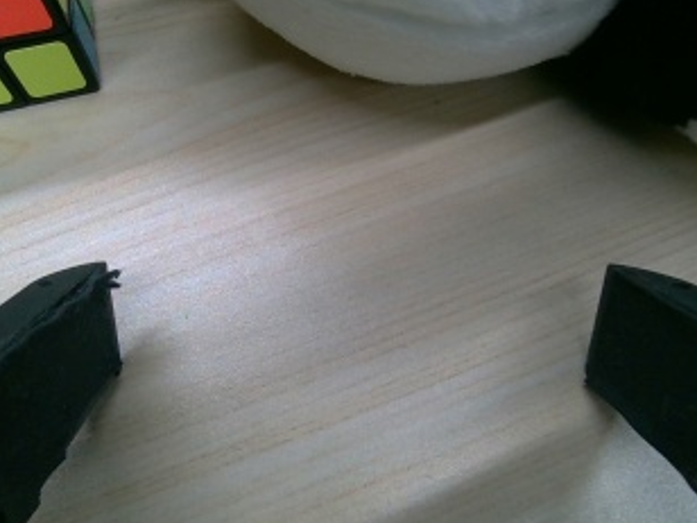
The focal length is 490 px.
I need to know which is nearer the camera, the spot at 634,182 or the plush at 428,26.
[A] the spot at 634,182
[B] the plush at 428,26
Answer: [B] the plush at 428,26
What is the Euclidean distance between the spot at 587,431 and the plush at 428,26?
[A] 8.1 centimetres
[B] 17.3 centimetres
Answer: [A] 8.1 centimetres
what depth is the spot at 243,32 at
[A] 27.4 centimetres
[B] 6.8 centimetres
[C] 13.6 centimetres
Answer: [C] 13.6 centimetres
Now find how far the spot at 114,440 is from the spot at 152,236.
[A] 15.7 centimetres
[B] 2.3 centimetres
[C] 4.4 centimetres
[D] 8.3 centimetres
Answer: [C] 4.4 centimetres
